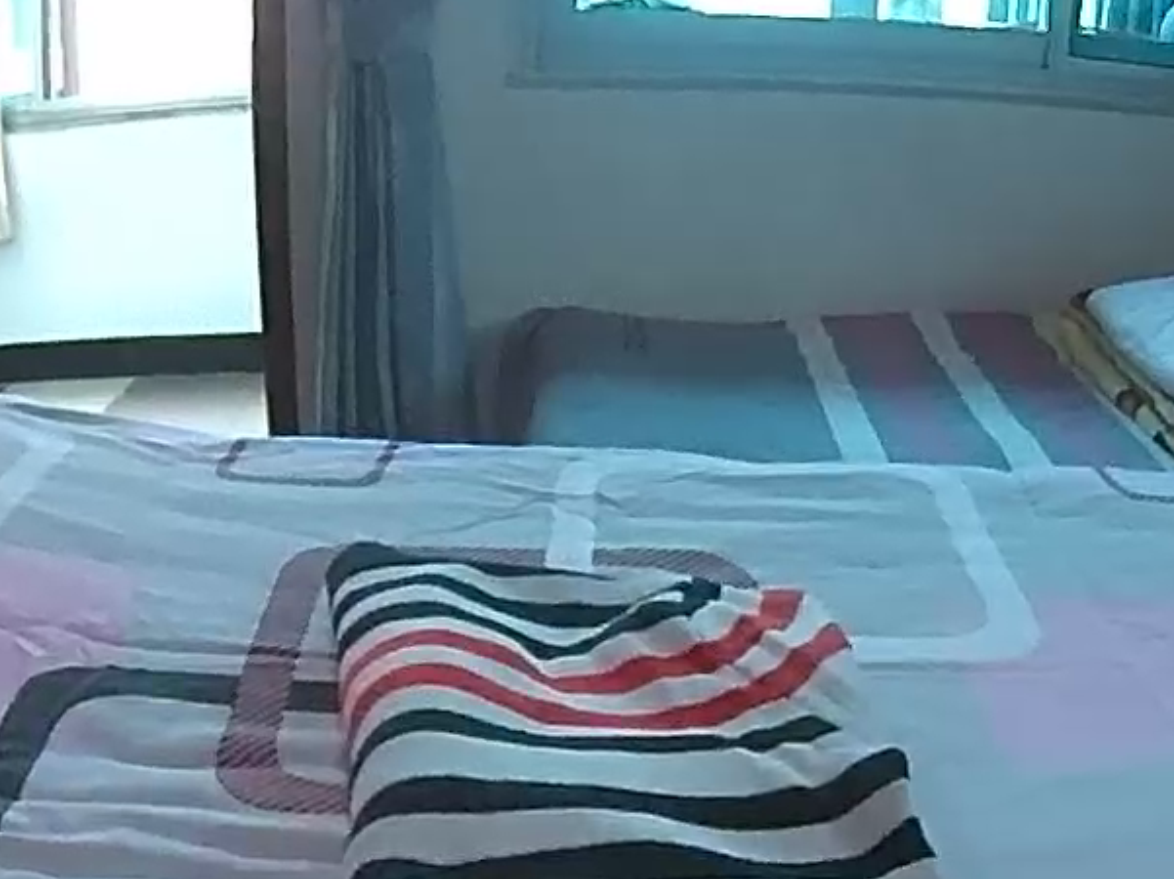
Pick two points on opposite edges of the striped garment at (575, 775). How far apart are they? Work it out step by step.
Real size ≈ 21.2 cm
Endpoints: (347, 782), (908, 766)
Size in the image = √((908 − 347)² + (782 − 766)²) = 561 px
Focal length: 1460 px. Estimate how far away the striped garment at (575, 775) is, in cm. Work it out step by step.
Depth = focal length × real size ÷ size in the image = 1460 × 21.2 ÷ 561 = 55.2 cm
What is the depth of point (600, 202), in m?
2.243
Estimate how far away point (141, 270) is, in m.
3.623
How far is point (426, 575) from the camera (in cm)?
69.5
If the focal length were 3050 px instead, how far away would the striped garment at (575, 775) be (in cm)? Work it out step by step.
Depth = focal length × real size ÷ size in the image = 3050 × 21.2 ÷ 561 = 115.3 cm
